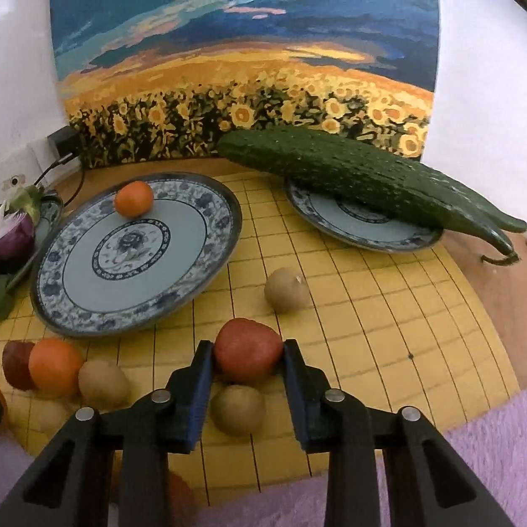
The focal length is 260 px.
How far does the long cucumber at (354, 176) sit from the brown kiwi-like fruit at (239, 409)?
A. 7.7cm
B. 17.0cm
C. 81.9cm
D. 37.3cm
B
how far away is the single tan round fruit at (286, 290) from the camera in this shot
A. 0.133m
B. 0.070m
A
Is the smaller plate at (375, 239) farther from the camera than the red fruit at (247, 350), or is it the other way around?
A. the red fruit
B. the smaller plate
B
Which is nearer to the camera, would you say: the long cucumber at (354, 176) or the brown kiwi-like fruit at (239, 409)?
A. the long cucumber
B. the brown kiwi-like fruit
B
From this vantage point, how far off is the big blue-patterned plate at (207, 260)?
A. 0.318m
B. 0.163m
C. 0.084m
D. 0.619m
B
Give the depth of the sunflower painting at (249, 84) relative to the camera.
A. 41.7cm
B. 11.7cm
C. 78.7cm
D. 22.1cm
D
